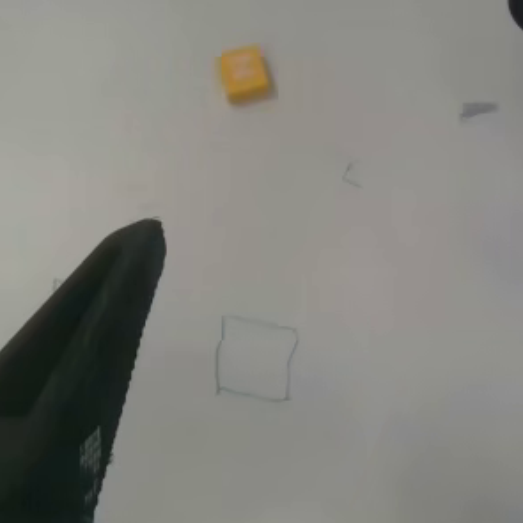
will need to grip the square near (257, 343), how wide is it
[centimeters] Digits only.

4.8

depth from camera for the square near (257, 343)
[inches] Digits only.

14.8

